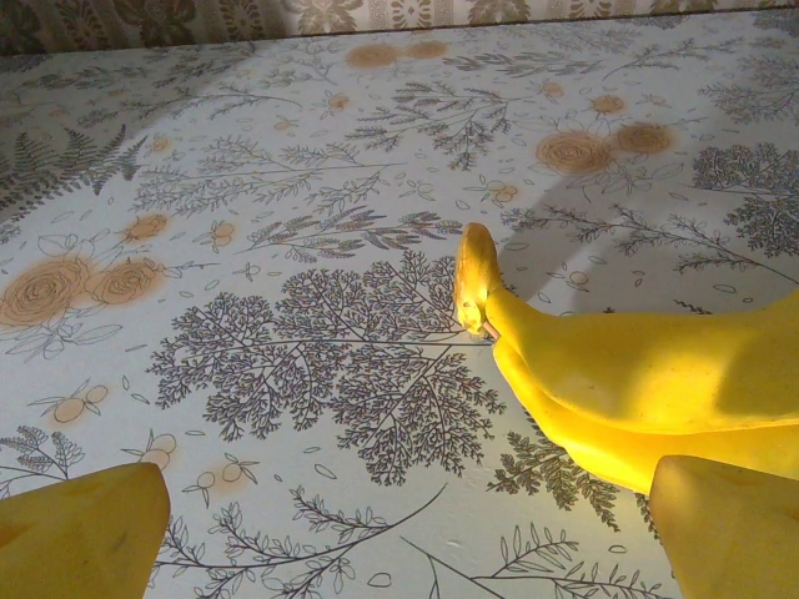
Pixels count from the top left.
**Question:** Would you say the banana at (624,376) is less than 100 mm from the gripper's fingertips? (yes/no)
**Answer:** yes

